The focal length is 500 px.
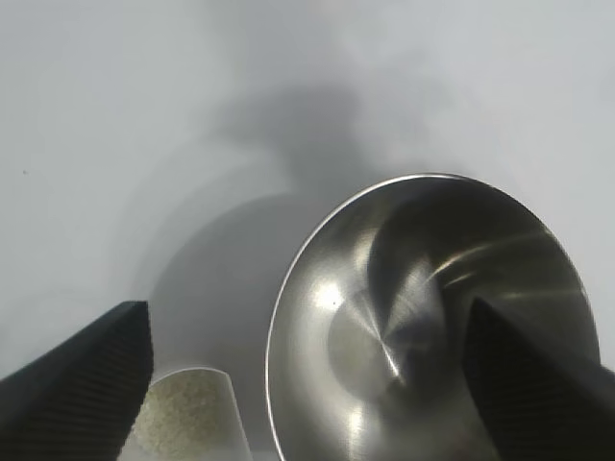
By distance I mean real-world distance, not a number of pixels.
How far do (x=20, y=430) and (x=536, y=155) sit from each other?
0.420 metres

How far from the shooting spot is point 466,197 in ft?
1.005

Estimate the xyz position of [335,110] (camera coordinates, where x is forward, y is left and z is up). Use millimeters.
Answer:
(373, -17, 80)

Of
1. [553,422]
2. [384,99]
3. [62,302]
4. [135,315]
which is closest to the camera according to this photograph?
[553,422]

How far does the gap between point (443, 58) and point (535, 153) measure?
11.0 cm

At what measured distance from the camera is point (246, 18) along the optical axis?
1.210 feet

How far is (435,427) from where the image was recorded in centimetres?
34.3

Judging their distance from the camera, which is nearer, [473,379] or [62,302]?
[473,379]

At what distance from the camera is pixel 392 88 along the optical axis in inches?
15.23

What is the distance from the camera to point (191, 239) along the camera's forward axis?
33.9cm

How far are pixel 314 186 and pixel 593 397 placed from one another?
29.2 cm

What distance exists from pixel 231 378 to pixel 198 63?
0.719 ft

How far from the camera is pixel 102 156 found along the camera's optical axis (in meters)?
0.330

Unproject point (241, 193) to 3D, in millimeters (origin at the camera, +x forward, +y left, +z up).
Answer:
(351, 50, 17)

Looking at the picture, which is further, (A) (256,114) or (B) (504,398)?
(A) (256,114)

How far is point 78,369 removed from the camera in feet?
0.292

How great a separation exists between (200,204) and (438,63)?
21.9 cm

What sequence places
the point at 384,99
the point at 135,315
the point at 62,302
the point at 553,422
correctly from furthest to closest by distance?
the point at 384,99 > the point at 62,302 > the point at 135,315 > the point at 553,422

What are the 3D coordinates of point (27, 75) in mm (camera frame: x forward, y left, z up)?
(321, 181, 90)

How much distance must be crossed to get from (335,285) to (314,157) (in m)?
0.094

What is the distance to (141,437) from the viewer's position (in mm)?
312

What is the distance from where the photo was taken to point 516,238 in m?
0.315

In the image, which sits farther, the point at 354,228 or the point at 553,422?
the point at 354,228
